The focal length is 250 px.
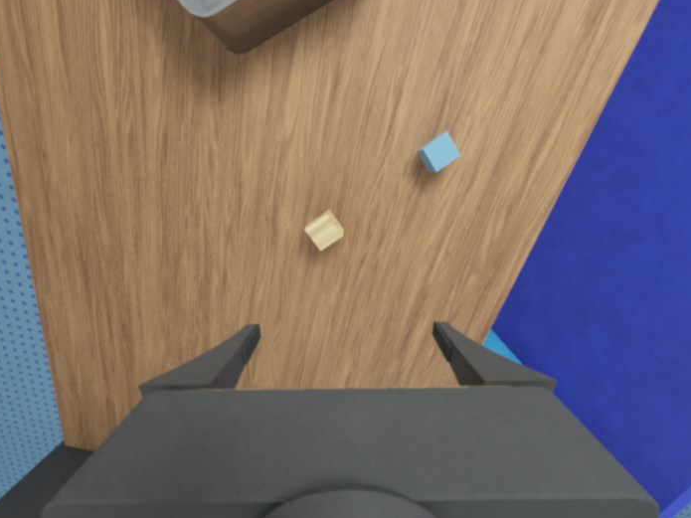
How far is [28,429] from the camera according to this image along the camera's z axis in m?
1.456

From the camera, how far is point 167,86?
0.314m

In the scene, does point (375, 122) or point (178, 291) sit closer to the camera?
point (375, 122)

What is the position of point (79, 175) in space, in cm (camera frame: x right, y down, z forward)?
(-38.0, -11.8, 35.3)

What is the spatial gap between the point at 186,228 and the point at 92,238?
152mm

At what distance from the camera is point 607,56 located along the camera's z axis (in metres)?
0.290

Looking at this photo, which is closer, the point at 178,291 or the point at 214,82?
the point at 214,82

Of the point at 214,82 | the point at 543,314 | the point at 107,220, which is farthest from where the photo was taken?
the point at 543,314

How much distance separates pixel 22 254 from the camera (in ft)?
3.573

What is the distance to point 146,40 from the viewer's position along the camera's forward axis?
0.299m

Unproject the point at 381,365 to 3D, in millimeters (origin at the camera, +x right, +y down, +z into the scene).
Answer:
(65, 192, 445)

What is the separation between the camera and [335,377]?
0.457 m

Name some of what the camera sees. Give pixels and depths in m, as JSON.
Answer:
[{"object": "cube", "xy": [324, 230], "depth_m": 0.330}, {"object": "block", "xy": [438, 152], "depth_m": 0.299}]

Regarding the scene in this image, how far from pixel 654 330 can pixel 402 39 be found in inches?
21.33

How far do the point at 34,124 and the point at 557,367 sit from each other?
951mm

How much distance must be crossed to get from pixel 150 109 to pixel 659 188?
30.46 inches

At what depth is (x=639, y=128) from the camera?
0.453m

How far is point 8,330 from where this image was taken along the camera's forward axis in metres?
1.227
